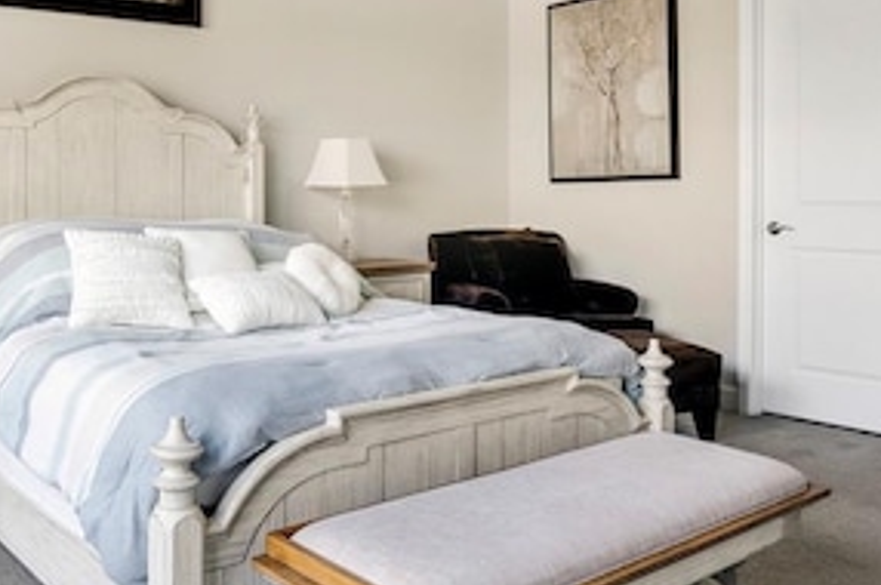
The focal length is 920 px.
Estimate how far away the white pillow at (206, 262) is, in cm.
317.4
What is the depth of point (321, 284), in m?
3.191
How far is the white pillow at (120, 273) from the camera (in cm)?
277.9
